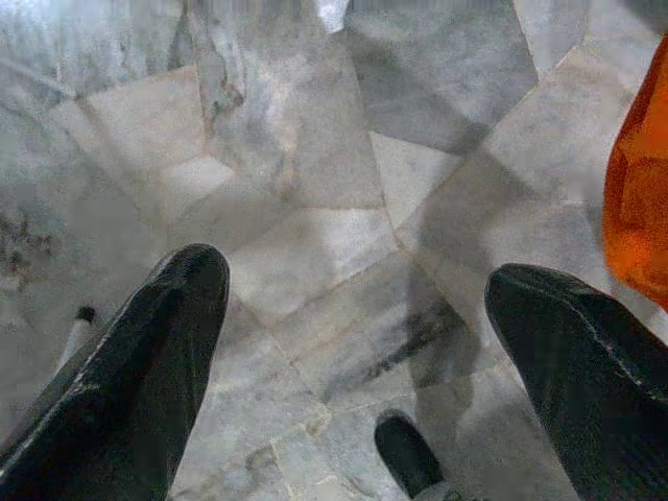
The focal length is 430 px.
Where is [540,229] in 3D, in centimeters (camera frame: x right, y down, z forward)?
(32.7, -3.3, 66.6)

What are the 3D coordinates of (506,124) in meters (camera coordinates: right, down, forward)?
(0.289, -0.211, 0.702)

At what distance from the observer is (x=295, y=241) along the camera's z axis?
0.72 meters

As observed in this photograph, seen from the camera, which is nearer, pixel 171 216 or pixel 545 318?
pixel 545 318

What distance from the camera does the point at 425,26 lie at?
29.67 inches

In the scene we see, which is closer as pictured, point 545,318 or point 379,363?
point 545,318

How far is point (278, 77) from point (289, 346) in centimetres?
48.8

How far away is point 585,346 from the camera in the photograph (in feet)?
0.22

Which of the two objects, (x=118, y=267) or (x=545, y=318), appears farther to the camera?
(x=118, y=267)

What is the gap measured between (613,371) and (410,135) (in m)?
0.70

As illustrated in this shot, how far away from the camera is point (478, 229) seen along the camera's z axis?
679 mm

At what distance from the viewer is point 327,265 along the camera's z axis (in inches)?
27.73

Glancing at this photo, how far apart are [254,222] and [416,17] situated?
1.561 ft

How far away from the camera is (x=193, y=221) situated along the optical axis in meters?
0.76

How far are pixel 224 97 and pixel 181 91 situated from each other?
92 mm

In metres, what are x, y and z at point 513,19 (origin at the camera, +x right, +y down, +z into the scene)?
(0.314, -0.407, 0.733)

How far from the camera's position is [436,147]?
0.71 metres

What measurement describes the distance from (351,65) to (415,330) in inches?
19.06

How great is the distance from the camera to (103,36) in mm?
857

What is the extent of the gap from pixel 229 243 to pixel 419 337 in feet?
1.18

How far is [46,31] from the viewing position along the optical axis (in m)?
0.88

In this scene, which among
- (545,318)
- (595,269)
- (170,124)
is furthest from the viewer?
(170,124)

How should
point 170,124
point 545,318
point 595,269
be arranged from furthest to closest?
point 170,124 > point 595,269 > point 545,318
